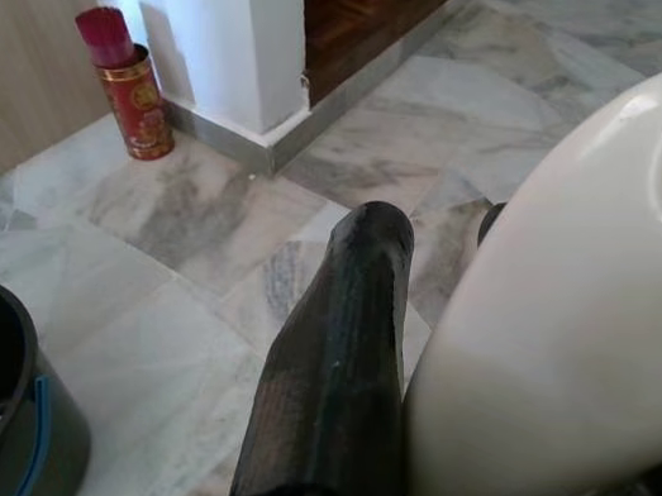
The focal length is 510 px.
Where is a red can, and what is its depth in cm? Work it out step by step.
Pixel: (131, 87)
Edges: (116, 113), (160, 96)
Apparent size = sqrt((160 - 116)^2 + (113 - 96)^2) = 47 px
Actual size ≈ 9.3 cm
Distance from the camera = focal length * actual size / apparent size = 510 * 9.3 / 47 = 100.9 cm
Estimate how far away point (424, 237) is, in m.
1.048
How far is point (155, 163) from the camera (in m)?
1.106
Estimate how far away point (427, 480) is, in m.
0.066
